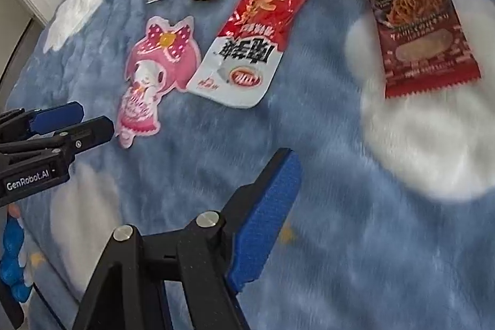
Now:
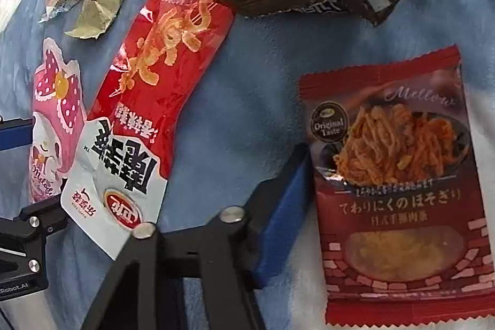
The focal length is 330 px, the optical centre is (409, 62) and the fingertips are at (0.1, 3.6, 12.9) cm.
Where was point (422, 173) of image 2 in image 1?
[429, 12]
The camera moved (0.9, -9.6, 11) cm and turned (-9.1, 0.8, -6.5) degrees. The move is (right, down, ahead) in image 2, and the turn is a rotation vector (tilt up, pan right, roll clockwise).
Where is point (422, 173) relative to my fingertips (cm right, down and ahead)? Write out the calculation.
Match in image 1: (429, 12)
Lens distortion: small
Without the rotation = (429, 12) rotated by (9.1, -0.8, 6.5) degrees = (434, -41)
Shift in y = -41 - 173 = -214 px
Pixels from centre = -41 - 62 = -103 px
Depth = (focal length * move down - pixels from centre * move ahead) / shift = (330 * (-9.6) - (-103) * 11) / (-214) = (-3168 - (-1133)) / (-214) = -2035 / (-214) = 9.5 cm
Right of the camera = (x - centre x) * depth / focal length = (422 - 409) * 9.5 / 330 = 0.4 cm
Down from the camera = (y - centre y) * depth / focal length = (173 - 62) * 9.5 / 330 = 3.2 cm
From the fingertips = (right, down, depth) - fingertips = (0.4, 3.2, 9.5) - (0.1, 3.6, 12.9) = (0.3, -0.4, -3.4) cm
Would the fingertips close on that exact spot? maybe
